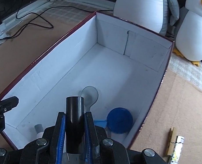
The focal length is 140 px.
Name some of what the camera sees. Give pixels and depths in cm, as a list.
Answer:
- box [117, 64]: 32.9 cm
- smooth black plastic tube [74, 123]: 10.7 cm

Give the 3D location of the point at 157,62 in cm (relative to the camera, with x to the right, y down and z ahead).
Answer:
(13.7, -4.6, 30.4)

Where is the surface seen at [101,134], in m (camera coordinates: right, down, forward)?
(0.002, 0.036, 0.089)

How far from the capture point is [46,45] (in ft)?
1.190

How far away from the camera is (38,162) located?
2.19 inches

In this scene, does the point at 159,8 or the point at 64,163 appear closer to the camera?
the point at 64,163

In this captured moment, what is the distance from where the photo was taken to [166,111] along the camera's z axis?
268 millimetres

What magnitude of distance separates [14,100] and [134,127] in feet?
0.648

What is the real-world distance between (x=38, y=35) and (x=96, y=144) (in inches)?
16.58

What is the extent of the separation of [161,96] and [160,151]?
12.2 cm

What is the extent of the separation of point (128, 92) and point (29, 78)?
0.654 ft

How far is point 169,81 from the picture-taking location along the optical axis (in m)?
0.311

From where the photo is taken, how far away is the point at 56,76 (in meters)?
0.276

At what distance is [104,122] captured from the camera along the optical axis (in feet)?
0.758

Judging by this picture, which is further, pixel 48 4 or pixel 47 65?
pixel 48 4

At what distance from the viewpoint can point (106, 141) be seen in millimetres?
79

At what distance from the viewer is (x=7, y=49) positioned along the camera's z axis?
353mm

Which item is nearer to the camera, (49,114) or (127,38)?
(49,114)
